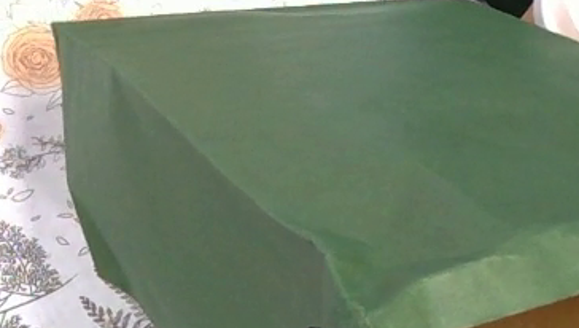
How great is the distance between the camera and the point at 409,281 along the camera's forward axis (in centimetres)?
10.4

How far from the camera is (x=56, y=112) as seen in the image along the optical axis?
395mm

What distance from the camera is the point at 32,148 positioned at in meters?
0.39

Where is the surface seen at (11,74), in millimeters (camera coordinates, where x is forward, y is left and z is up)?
(398, 152, 48)

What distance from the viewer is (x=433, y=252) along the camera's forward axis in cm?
11.2

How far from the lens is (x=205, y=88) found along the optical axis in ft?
0.66

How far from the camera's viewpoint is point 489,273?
108 millimetres

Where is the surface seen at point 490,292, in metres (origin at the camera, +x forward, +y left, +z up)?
(0.106, -0.032, -0.021)

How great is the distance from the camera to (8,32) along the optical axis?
40.5cm

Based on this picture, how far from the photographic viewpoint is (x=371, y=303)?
99mm

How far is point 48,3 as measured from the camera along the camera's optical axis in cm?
41.7
